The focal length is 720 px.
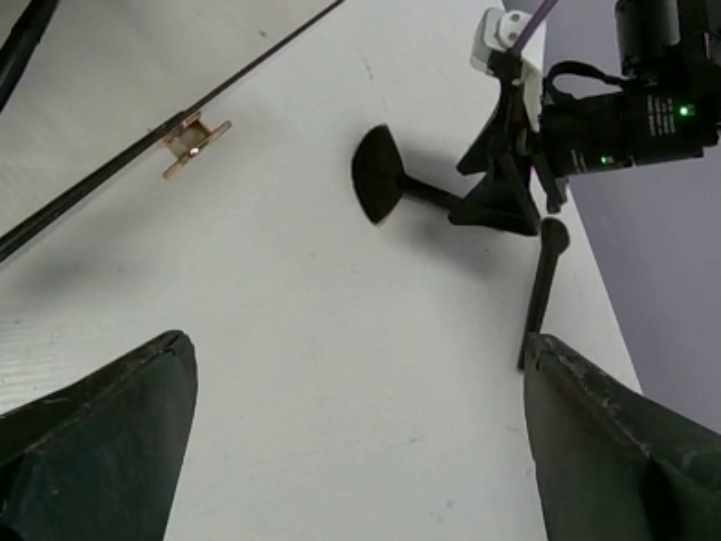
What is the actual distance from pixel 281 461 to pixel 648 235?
1.771ft

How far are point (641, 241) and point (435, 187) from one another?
0.318 m

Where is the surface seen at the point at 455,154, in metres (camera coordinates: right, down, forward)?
(0.090, -0.108, 0.672)

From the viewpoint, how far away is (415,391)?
0.531 metres

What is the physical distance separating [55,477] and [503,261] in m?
0.599

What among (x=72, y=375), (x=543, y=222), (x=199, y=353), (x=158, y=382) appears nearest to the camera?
(x=158, y=382)

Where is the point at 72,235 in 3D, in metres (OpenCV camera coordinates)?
(-0.158, -0.019, 0.399)

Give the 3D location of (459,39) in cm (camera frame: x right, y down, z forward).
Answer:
(10.5, -24.3, 75.4)

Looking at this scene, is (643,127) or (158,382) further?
(643,127)

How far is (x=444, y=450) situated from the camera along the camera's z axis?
0.529 meters

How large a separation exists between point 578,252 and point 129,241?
502 millimetres

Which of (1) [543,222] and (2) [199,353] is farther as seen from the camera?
(1) [543,222]

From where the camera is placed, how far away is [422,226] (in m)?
0.603

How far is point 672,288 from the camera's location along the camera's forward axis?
77.9cm

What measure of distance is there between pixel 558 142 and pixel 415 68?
8.29 inches

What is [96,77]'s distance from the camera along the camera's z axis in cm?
44.4

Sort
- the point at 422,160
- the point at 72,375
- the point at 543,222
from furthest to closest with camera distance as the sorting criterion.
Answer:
1. the point at 543,222
2. the point at 422,160
3. the point at 72,375

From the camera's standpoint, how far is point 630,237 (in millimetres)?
813

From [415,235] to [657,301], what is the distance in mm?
353

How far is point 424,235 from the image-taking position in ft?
1.971

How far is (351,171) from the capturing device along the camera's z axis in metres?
0.568

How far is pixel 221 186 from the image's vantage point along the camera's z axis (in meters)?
0.479

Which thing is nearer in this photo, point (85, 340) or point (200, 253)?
point (85, 340)
